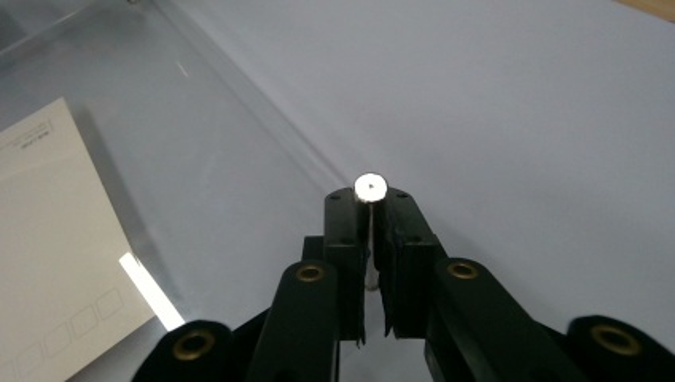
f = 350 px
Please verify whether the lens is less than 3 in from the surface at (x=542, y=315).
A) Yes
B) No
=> B
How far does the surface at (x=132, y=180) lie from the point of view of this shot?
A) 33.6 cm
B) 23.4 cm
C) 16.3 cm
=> C
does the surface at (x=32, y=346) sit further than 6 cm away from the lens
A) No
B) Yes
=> B
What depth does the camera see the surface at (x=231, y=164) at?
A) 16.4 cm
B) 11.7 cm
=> A
